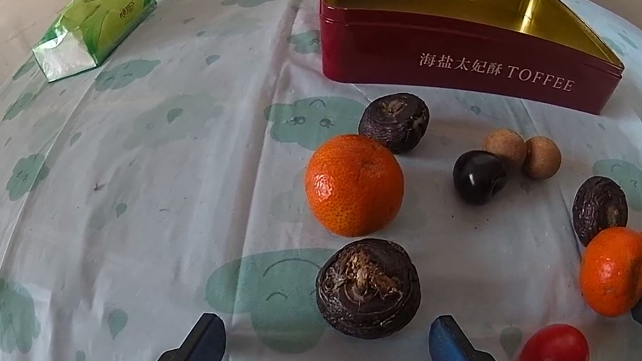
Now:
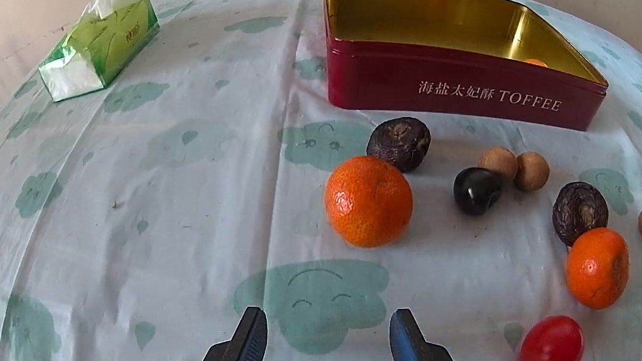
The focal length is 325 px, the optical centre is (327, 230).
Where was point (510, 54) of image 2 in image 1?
[520, 30]
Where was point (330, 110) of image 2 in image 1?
[323, 85]
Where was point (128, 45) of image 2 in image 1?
[122, 22]
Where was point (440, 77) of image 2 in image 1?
[443, 49]
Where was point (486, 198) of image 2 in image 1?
[489, 186]
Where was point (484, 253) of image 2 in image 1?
[484, 246]
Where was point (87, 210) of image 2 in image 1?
[70, 192]
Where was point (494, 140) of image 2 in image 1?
[501, 121]
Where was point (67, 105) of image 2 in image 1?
[60, 85]
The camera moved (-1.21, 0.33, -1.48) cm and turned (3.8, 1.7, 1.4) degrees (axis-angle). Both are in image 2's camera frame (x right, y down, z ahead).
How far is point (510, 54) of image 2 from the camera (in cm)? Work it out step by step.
Same point in image 1: (520, 30)
Lens distortion: too large to triangulate
Depth ≈ 27.2 cm
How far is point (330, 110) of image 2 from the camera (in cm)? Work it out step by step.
Same point in image 1: (323, 85)
Lens distortion: too large to triangulate
Depth ≈ 20.9 cm
